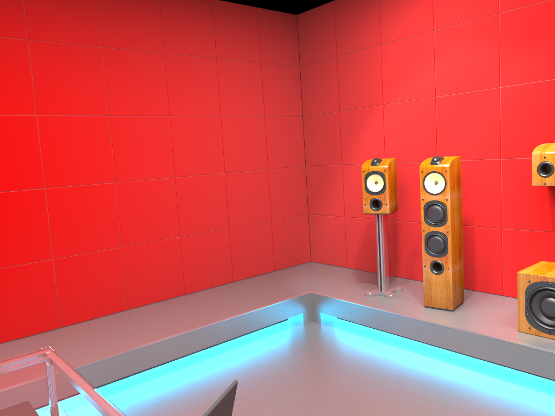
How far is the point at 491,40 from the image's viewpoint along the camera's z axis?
3364mm

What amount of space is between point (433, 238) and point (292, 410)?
1.48m

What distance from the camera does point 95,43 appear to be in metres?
3.51

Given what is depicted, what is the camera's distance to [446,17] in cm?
359

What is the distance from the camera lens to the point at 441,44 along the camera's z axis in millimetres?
3649

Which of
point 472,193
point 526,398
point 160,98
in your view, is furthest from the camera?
point 160,98

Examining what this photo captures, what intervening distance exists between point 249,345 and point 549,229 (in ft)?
7.32

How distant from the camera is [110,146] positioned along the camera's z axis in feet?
11.8

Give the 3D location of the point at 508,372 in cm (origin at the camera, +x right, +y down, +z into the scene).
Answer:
(138, 98, 287)

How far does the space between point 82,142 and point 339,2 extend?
256cm

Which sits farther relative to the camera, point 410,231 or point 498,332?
point 410,231

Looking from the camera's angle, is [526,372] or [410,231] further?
[410,231]

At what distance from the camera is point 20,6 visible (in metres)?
3.18

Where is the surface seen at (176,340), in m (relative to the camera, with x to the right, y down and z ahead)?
(-0.66, 0.87, 3.14)

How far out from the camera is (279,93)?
4.67 metres

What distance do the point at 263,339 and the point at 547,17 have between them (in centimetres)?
293

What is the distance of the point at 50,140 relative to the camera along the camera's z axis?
10.9ft

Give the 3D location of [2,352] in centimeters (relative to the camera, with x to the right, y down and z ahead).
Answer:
(-174, 91, 303)

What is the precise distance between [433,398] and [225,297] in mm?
1861

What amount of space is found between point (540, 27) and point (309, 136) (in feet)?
7.41

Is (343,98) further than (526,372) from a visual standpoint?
Yes

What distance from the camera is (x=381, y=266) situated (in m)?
3.70

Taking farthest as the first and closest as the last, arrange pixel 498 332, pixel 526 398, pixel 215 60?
1. pixel 215 60
2. pixel 498 332
3. pixel 526 398
